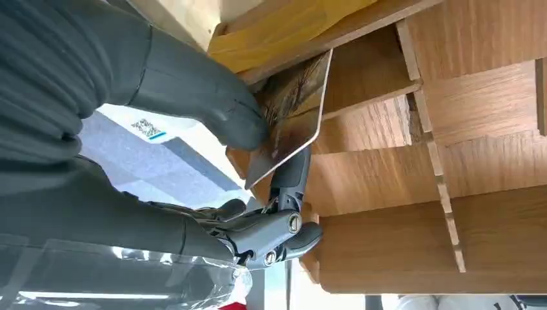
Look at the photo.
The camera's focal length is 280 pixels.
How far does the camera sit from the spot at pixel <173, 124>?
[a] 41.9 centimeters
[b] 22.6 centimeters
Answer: [b]
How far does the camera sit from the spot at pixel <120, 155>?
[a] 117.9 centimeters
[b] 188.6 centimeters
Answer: [b]
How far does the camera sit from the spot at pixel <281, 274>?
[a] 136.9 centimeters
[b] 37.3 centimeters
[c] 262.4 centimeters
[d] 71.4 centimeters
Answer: [a]
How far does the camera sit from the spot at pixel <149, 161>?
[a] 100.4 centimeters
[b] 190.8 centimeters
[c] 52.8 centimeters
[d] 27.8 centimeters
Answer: [b]
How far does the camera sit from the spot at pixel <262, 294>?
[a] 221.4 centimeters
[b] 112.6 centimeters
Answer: [b]
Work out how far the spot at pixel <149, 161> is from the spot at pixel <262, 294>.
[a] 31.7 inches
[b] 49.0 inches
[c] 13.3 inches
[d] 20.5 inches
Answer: [b]
